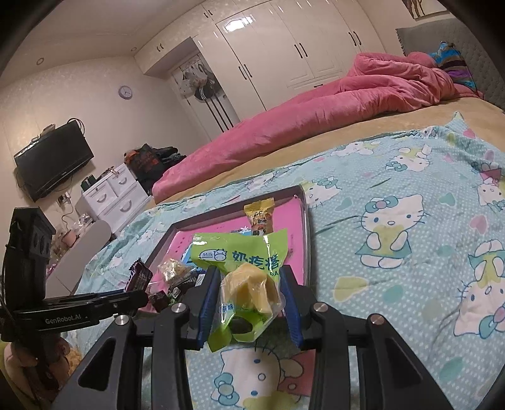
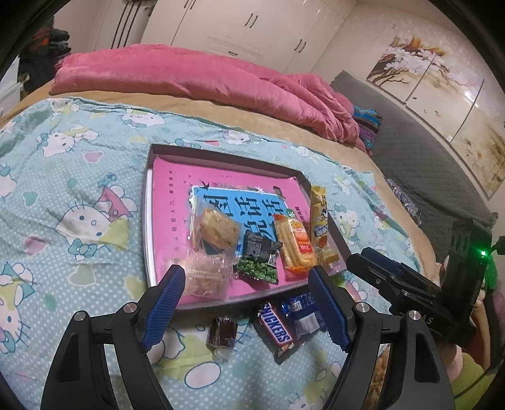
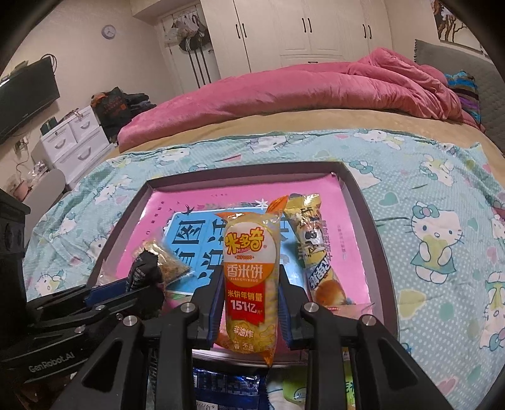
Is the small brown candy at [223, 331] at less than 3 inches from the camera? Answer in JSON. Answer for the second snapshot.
{"estimate": false}
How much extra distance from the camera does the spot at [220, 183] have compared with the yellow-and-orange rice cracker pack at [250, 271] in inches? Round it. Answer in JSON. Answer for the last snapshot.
{"estimate_in": 7}
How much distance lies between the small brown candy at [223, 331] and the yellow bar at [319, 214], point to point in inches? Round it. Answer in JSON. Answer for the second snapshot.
{"estimate_in": 9}
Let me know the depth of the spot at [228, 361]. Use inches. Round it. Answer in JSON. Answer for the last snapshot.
{"estimate_in": 4}
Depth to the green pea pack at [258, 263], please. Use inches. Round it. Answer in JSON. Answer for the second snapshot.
{"estimate_in": 8}
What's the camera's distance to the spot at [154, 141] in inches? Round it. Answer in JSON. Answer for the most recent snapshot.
{"estimate_in": 20}
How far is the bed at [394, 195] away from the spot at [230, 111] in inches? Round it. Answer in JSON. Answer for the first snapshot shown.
{"estimate_in": 132}
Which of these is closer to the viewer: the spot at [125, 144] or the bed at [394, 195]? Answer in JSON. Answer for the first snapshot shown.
{"estimate": "bed at [394, 195]"}
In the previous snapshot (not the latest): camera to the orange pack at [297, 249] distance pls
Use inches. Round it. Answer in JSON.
{"estimate_in": 10}
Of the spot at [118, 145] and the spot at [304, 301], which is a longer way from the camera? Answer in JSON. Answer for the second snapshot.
{"estimate": "spot at [118, 145]"}
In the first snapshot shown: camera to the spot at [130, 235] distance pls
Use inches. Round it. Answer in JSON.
{"estimate_in": 23}
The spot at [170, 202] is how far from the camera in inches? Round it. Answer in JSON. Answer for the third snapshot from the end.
{"estimate_in": 27}
